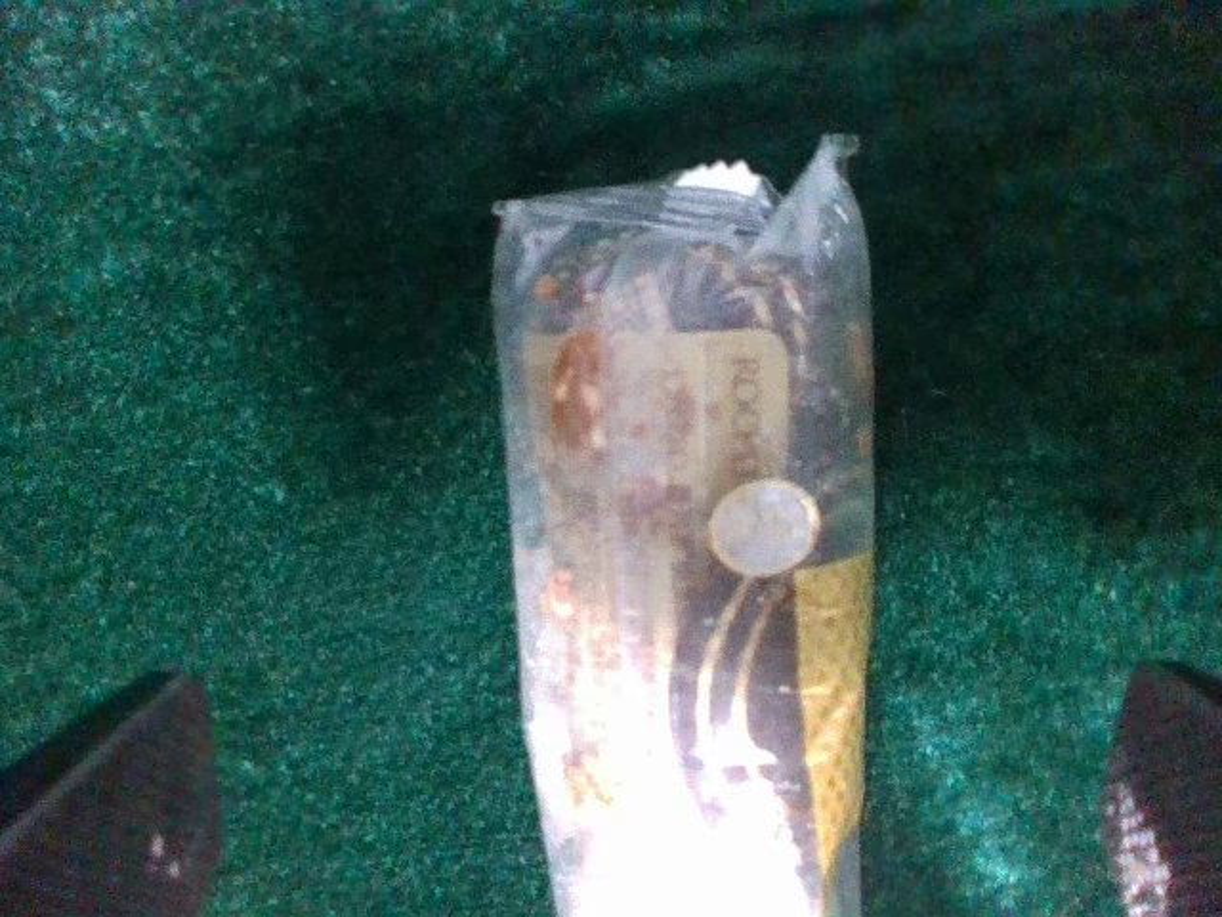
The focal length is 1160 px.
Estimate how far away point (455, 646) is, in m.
0.173
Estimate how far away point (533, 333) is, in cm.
14.1
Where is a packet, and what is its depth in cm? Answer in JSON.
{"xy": [684, 342], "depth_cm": 13.0}
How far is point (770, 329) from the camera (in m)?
0.130
